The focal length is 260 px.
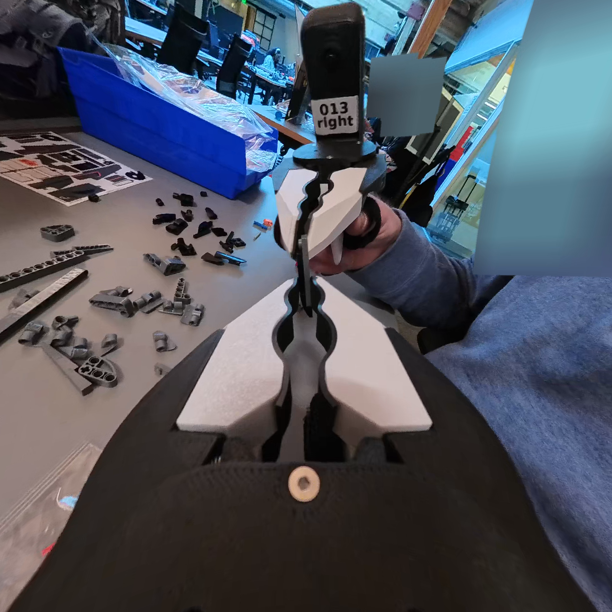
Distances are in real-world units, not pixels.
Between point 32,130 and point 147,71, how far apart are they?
7.90 inches

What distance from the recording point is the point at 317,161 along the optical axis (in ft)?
0.693

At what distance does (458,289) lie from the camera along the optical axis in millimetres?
358

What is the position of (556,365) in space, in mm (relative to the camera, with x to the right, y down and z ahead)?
(177, 42, 181)

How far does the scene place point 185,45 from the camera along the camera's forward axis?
177.9cm

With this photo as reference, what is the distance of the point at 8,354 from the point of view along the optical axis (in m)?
0.168

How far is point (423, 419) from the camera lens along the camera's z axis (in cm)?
6.5

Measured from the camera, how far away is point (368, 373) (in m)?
0.077

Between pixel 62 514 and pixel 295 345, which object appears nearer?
pixel 62 514

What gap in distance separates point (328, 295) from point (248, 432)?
0.066 metres

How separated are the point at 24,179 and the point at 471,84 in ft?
21.343

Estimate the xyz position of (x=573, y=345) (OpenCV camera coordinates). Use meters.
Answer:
(0.185, 0.027, 0.177)

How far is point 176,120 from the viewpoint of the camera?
38.5cm

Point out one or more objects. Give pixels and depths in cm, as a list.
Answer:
- thin dark plate (303, 274): 13.7 cm

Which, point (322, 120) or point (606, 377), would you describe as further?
point (322, 120)

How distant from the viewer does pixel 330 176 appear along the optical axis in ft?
0.632

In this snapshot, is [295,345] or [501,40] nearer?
[295,345]

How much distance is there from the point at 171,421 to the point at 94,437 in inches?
5.53
